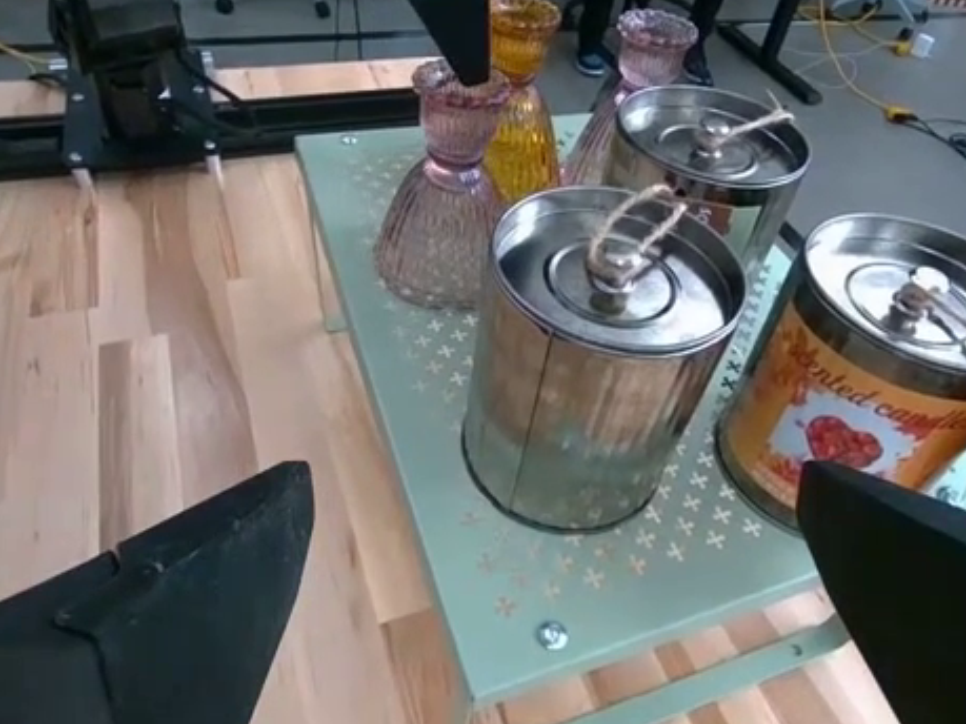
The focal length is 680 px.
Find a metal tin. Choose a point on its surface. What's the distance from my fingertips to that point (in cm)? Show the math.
Where the fingertips would meet: at (571, 485), depth ≈ 10.9 cm
Metal tin: at (598, 356), depth ≈ 17.7 cm
Ahead = object depth - fingertip depth = 17.7 - 10.9 = 6.8 cm
Right of the fingertips ≈ 1.4 cm
Down from the fingertips ≈ -2.2 cm
Distance = √(ahead² + right² + down²) = √(6.8² + 1.4² + (-2.2)²) = 7.3 cm
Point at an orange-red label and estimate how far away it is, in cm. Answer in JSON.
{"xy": [817, 411], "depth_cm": 21.4}
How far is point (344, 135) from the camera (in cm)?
39.6
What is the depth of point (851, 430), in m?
0.208
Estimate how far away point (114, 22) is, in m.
0.517
